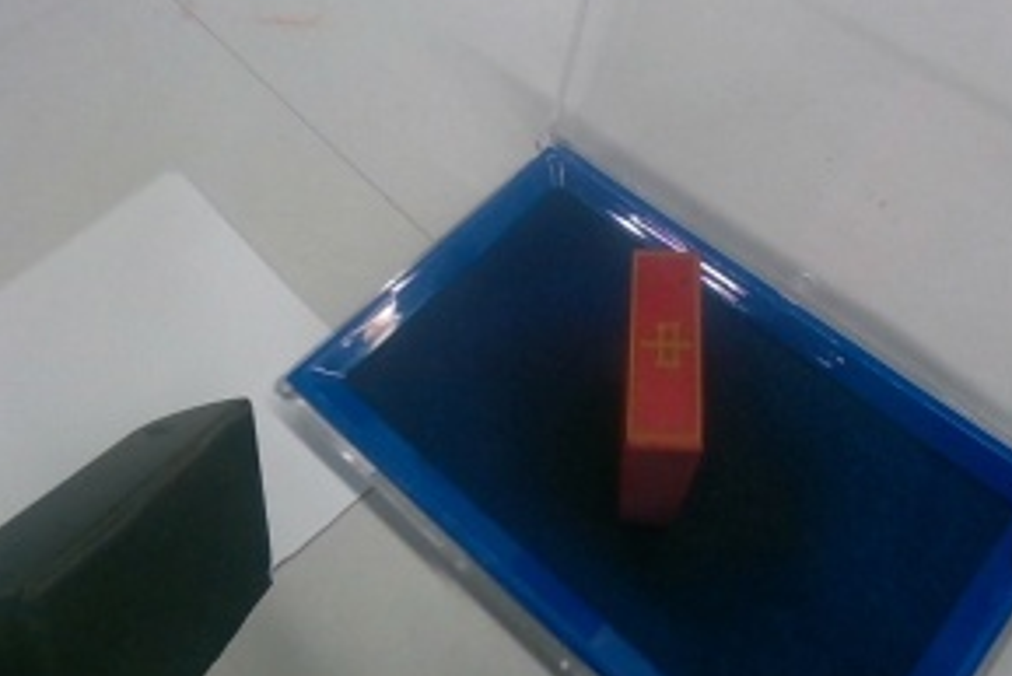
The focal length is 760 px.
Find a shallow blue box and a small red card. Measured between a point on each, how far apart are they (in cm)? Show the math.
Shallow blue box: pixel (786, 625), depth ≈ 13.3 cm
Small red card: pixel (660, 425), depth ≈ 10.4 cm
Gap in the image plane ≈ 4.5 cm
Depth gap = 13.3 - 10.4 = 2.9 cm
Straight-line distance = √(gap in the image plane² + depth gap²) = √(4.5² + 2.9²) = 5.4 cm
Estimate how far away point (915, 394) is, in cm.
14.7
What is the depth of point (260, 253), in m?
0.190
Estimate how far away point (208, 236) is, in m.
0.193
